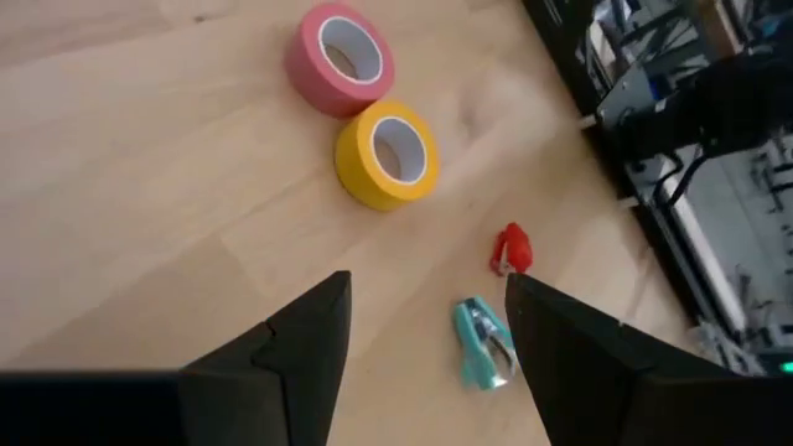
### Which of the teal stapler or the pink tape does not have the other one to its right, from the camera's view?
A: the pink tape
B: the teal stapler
B

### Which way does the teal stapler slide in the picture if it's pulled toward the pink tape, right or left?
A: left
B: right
A

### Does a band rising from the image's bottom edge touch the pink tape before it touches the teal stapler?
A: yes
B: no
B

